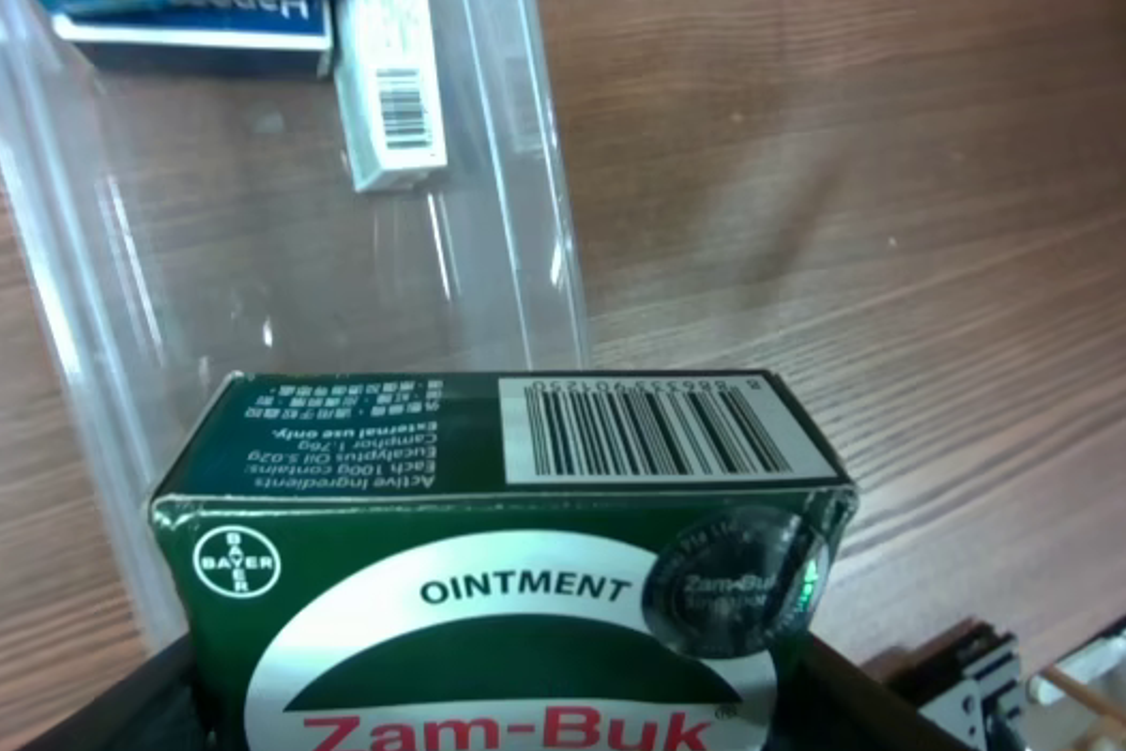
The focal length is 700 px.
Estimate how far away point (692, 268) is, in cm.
32.9
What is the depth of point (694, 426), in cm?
7.1
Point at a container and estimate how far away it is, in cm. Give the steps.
Pixel: (217, 264)
Edges: (43, 325), (562, 169)
Apparent size = sqrt((562 - 43)^2 + (325 - 169)^2) = 542 px
Physical size ≈ 20.6 cm
Distance = focal length * physical size / apparent size = 700 * 20.6 / 542 = 26.6 cm
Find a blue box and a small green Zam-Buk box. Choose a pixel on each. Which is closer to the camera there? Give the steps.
Blue box: at (260, 35), depth ≈ 21.7 cm
Small green Zam-Buk box: at (497, 561), depth ≈ 6.3 cm
Depths: 6.3 < 21.7
Answer: small green Zam-Buk box
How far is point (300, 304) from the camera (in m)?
0.27
